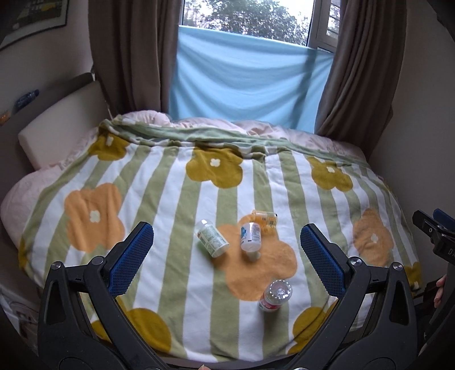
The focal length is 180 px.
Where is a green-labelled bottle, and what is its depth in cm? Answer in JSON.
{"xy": [212, 238], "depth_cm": 46.4}
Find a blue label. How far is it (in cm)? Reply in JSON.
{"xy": [251, 236], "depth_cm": 48.3}
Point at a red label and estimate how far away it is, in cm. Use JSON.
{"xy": [269, 305], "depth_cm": 32.5}
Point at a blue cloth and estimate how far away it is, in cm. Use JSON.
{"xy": [244, 80], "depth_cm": 104.5}
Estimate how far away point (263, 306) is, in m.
0.349
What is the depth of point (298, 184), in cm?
69.9
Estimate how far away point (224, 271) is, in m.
0.446
